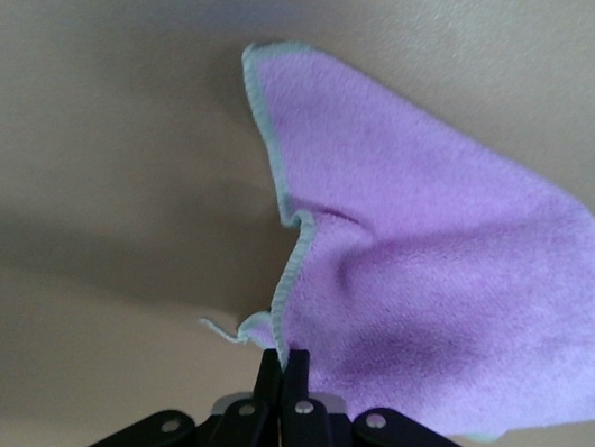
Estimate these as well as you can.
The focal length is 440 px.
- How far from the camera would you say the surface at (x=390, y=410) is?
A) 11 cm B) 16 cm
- A)
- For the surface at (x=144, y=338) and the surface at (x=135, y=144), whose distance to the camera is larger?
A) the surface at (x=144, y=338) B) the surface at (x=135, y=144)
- A)
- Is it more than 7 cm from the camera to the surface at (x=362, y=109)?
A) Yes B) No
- A)
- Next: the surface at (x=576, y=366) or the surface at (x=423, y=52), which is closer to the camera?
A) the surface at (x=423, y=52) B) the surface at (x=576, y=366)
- A)
